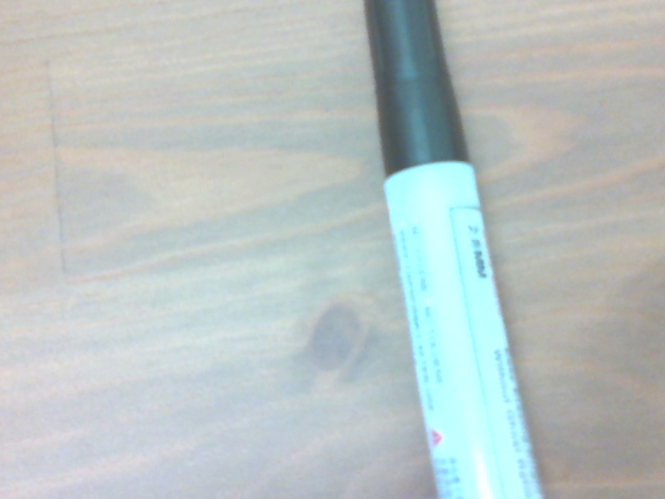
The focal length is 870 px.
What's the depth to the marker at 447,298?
Somewhere near 14.1 centimeters.
